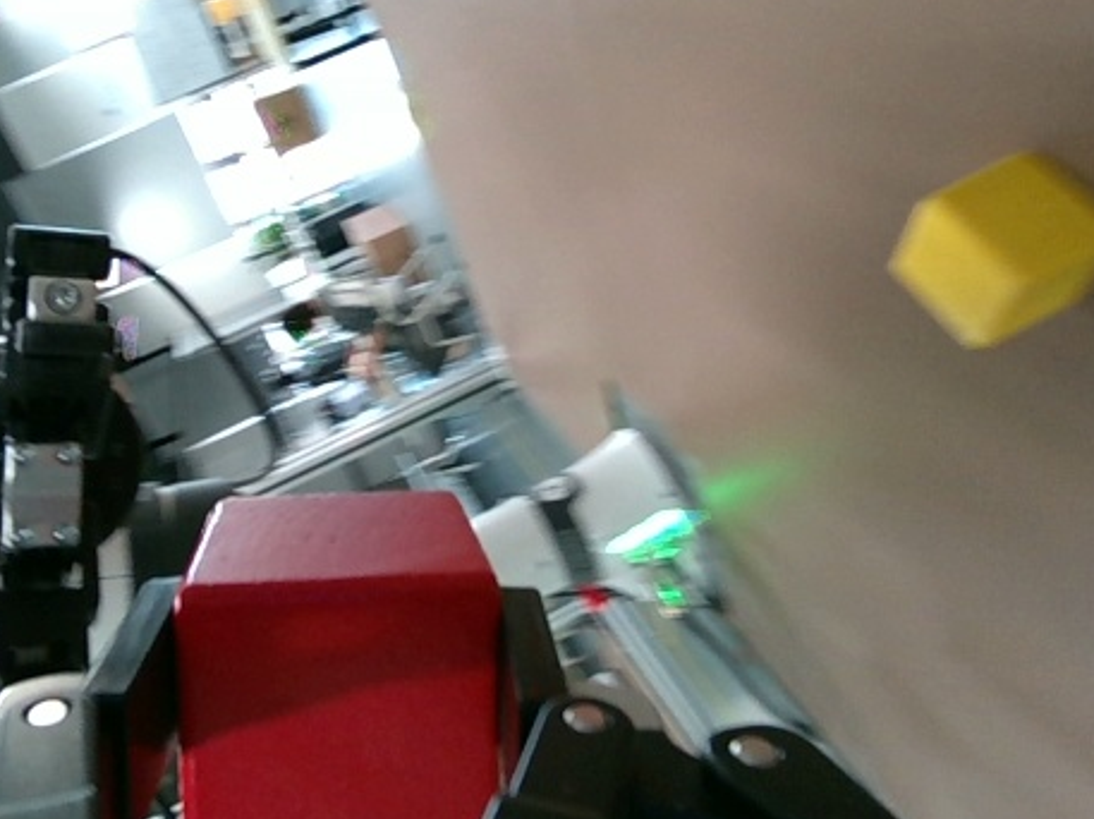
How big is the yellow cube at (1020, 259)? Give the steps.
Physical span: about 6.9 cm
Endpoints: (948, 187), (1067, 306)
Span in the image = sqrt((1067 - 948)^2 + (306 - 187)^2) = 168 px
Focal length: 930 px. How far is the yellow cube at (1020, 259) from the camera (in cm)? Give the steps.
Depth = focal length * physical span / span in the image = 930 * 6.9 / 168 = 38.2 cm
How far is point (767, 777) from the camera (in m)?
0.102
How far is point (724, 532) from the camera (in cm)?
93.7
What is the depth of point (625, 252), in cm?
85.7
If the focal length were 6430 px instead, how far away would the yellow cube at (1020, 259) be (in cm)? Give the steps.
Depth = focal length * physical span / span in the image = 6430 * 6.9 / 168 = 264.1 cm
